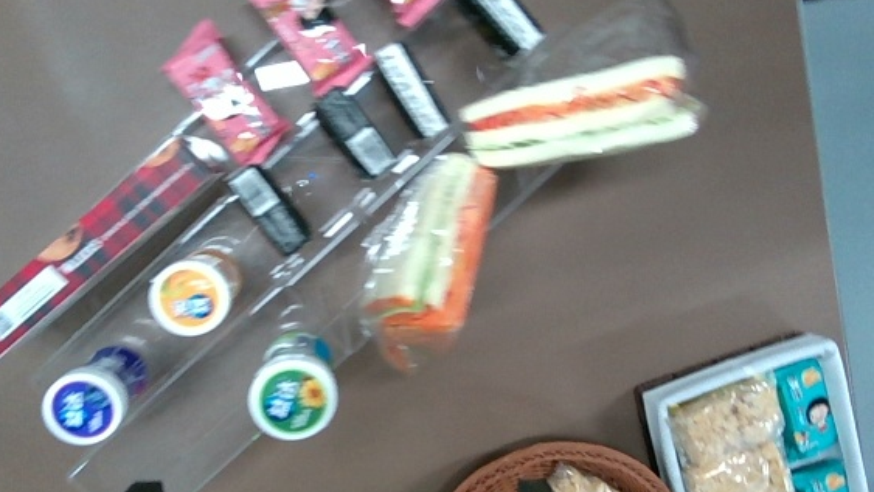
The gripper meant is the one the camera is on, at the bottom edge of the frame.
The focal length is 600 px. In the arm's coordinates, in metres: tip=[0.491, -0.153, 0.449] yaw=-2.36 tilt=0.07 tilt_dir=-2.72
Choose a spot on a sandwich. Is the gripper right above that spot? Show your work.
Sandwich: at (582, 110)
Going straight down, the gripper lands at: (347, 265)
Offset right in the picture ≈ 0.155 m
Offset up in the picture ≈ 0.122 m
Picture right, in the arm's axes = (cos(yaw), sin(yaw)) = (cos(-2.36), sin(-2.36)) = (-0.710, -0.704)
Picture up, in the arm's axes = (-sin(yaw), cos(yaw)) = (0.704, -0.710)
Move = offset right × picture right + offset up × picture up = 0.155 × (-0.710, -0.704) + 0.122 × (0.704, -0.710) = (-0.024, -0.196) m
Goal = tip + move = (0.491, -0.153) + (-0.024, -0.196) = (0.467, -0.349) m
Length of the move = √((-0.024)² + (-0.196)²) = 0.197 m
Lined up (within 0.02 m)? 0.197 ≥ 0.02, so no
